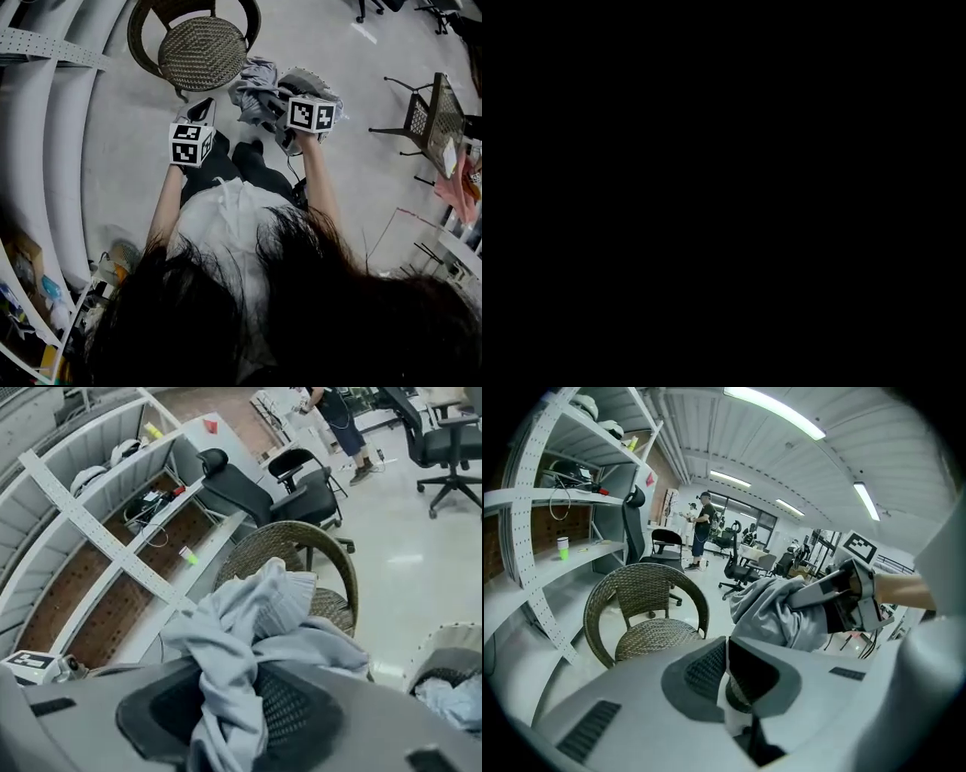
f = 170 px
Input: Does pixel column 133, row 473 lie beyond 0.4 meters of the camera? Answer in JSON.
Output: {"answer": true}
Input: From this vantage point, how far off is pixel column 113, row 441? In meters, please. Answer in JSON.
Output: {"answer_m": 0.933}
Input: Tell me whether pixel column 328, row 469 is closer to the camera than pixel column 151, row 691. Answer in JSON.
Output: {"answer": false}
